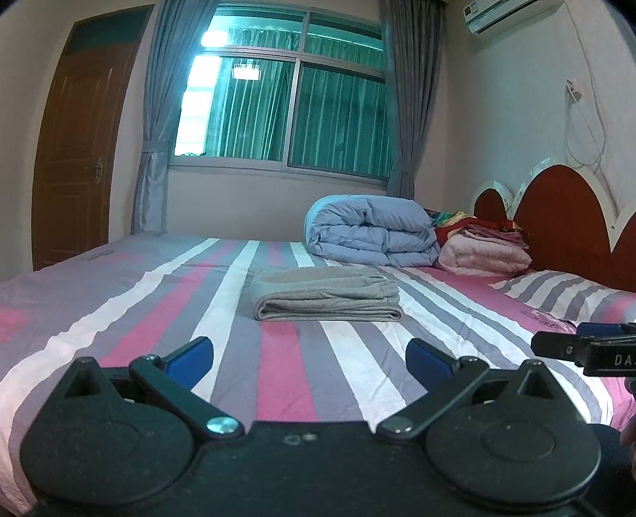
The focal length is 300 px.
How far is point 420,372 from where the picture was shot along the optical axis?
0.407 feet

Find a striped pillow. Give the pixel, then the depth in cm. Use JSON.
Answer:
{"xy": [565, 294], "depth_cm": 68.0}

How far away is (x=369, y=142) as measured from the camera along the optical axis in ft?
6.630

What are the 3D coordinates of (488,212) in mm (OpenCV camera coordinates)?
(1033, -334, 1505)

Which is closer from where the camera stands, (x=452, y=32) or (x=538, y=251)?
(x=538, y=251)

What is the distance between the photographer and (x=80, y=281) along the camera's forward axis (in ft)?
1.726

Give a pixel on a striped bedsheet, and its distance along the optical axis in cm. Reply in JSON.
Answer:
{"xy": [278, 378], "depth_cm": 32.1}

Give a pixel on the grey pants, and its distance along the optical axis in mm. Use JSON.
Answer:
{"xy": [326, 294], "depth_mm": 533}

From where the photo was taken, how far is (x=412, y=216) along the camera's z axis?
3.686ft

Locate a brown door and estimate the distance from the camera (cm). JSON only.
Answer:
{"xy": [76, 139], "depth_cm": 148.2}

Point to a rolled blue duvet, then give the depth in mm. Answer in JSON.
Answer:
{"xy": [370, 234], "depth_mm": 1138}

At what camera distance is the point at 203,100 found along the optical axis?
1.752m

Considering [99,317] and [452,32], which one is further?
[452,32]

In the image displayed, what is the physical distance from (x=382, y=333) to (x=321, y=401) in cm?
23.0

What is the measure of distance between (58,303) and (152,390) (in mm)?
539

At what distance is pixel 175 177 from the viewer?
1748 mm

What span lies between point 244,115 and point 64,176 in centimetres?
142.7

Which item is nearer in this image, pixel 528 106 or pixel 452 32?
pixel 528 106

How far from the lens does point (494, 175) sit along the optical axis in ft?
4.982

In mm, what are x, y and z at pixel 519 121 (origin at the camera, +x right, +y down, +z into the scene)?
(1186, -851, 1241)

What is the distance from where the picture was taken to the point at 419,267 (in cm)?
116.4

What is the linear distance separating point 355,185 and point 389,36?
1253mm

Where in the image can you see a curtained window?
[286, 107]
